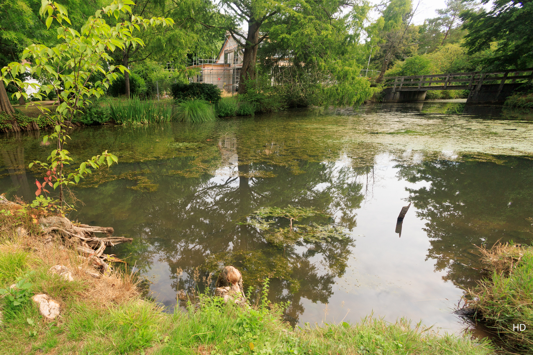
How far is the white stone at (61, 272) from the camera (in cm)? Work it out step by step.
Opposite edges: (50, 267), (73, 279)
Real span: about 17.1 cm
Apparent span = sqrt((73 - 50)^2 + (279 - 267)^2) = 26 px
Focal length: about 270 px
Distance = focal length * real span / apparent span = 270 * 17.1 / 26 = 177.6 cm
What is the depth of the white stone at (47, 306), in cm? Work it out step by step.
Opposite edges: (33, 296), (58, 315)
Real span: about 18.0 cm
Apparent span = sqrt((58 - 33)^2 + (315 - 296)^2) = 31 px
Distance = focal length * real span / apparent span = 270 * 18.0 / 31 = 156.8 cm
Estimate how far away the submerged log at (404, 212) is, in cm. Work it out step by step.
Opposite edges: (409, 203), (400, 219)
Real span: about 22.3 cm
Apparent span = sqrt((409 - 400)^2 + (219 - 203)^2) = 18 px
Distance = focal length * real span / apparent span = 270 * 22.3 / 18 = 334.5 cm
